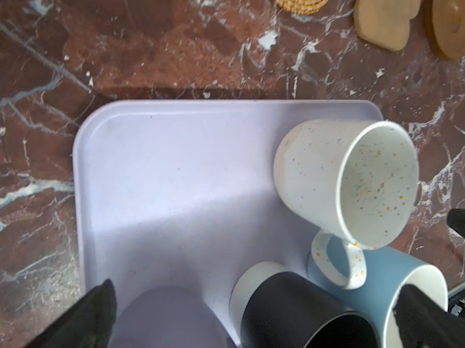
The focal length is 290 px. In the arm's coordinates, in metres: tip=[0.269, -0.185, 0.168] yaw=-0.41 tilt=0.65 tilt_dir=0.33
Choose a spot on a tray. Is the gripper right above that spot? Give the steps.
Tray: pixel (182, 213)
Spot straight below the gripper: (153, 196)
Offset right in the picture ≈ 0.023 m
Offset up in the picture ≈ -0.016 m
Picture right, in the arm's axes = (cos(yaw), sin(yaw)) = (cos(-0.41), sin(-0.41)) = (0.917, -0.399)
Picture up, in the arm's axes = (-sin(yaw), cos(yaw)) = (0.399, 0.917)
Move = offset right * picture right + offset up * picture up = 0.023 * (0.917, -0.399) + (-0.016) * (0.399, 0.917) = (0.015, -0.024) m
Goal = tip + move = (0.269, -0.185) + (0.015, -0.024) = (0.284, -0.209) m
Length of the move = sqrt(0.015^2 + (-0.024)^2) = 0.028 m
Lined up (within 0.02 m)? 0.028 >= 0.02, so no
